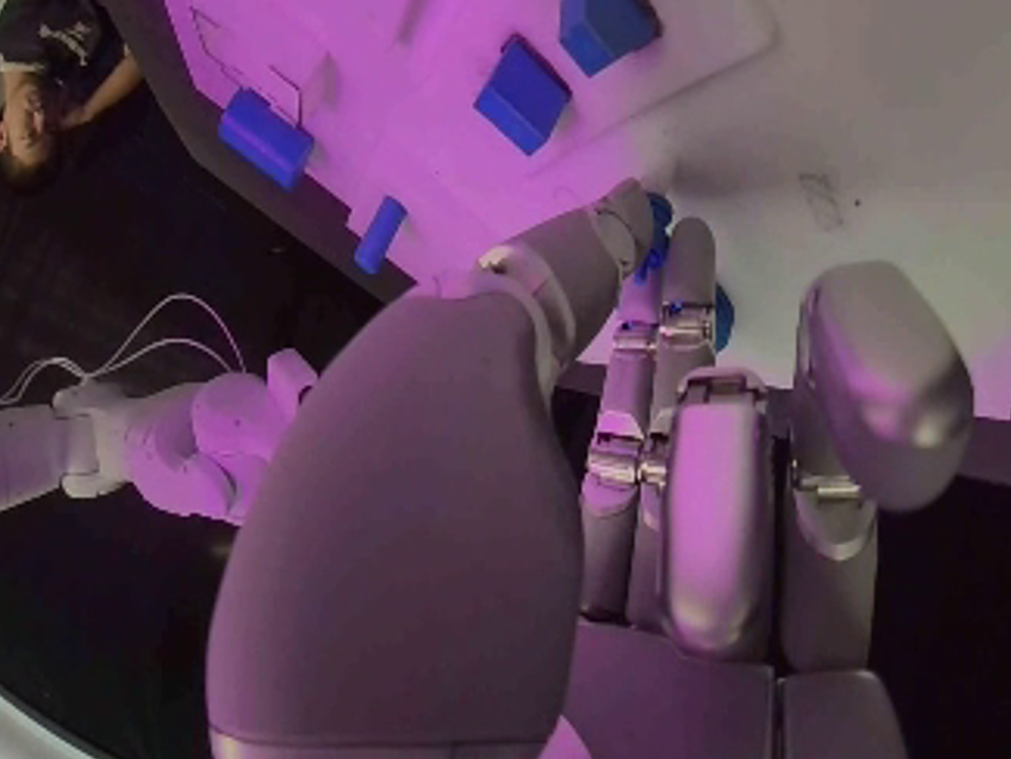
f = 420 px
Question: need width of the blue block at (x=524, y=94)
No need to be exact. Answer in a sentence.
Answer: A gripper closing on the blue block at (x=524, y=94) needs an opening of about 2 centimetres.

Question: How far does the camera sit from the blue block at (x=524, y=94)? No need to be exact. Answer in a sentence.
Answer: In this image, the depth of the blue block at (x=524, y=94) is roughly 10 centimetres.

